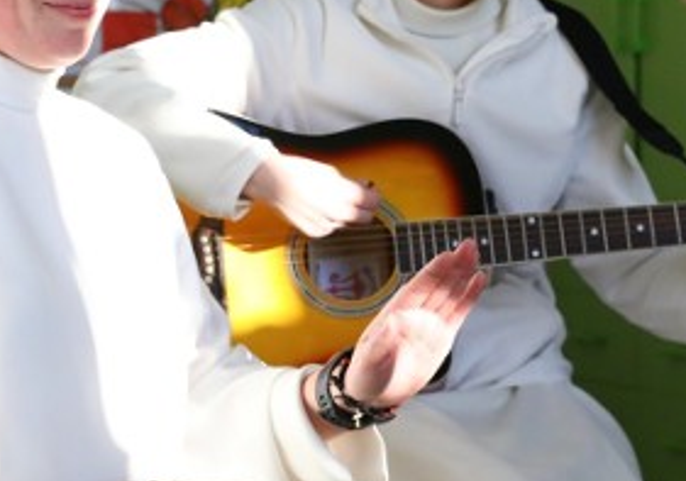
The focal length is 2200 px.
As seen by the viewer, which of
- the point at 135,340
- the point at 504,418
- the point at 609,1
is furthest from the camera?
the point at 609,1

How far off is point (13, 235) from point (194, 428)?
0.45m

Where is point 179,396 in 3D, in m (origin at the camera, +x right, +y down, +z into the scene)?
(-0.16, 0.15, 2.20)

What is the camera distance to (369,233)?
3075 millimetres

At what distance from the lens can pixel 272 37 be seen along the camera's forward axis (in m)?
3.19

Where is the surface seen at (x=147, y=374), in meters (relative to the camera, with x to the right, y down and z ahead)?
(-0.19, 0.13, 2.14)

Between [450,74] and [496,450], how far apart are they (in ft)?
1.87

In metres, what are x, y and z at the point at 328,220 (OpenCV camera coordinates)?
(-0.02, -0.03, 2.93)

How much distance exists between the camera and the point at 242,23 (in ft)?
10.5

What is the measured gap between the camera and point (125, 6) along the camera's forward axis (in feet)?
19.9

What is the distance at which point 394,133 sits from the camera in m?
3.11

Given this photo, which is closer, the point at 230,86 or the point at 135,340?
the point at 135,340

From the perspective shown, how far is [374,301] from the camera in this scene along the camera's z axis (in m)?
3.06

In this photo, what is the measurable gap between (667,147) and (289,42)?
57 cm

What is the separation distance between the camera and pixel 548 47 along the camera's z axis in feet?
10.5

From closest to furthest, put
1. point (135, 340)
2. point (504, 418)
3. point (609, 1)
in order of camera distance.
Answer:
1. point (135, 340)
2. point (504, 418)
3. point (609, 1)

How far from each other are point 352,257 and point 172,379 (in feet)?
3.03

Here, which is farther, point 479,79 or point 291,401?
point 479,79

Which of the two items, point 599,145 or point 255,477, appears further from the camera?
point 599,145

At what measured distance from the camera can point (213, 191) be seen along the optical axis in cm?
292

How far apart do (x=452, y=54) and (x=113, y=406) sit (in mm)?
1213

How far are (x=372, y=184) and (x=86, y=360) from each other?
1029 millimetres

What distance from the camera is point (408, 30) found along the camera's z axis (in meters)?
3.16
